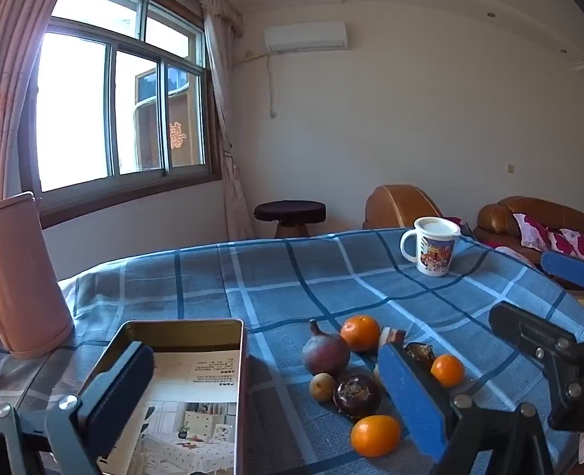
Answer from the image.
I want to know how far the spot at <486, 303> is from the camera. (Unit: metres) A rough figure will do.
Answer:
0.37 metres
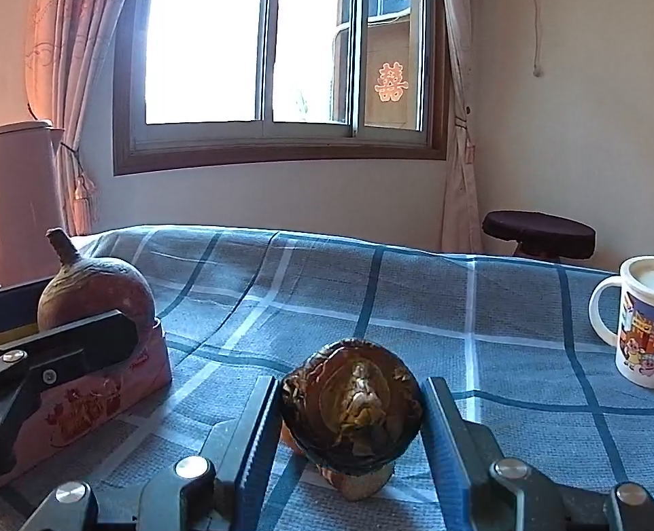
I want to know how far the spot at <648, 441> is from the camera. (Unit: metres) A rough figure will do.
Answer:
0.21 metres
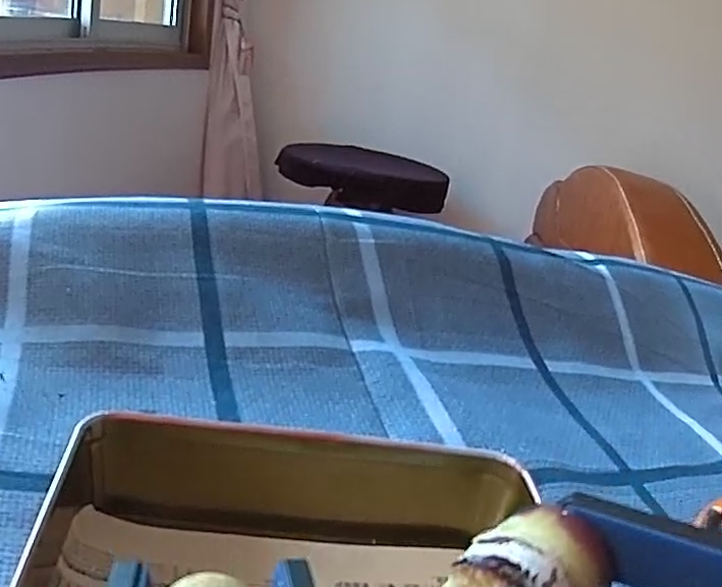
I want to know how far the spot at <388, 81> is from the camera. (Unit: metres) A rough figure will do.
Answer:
2.43 metres
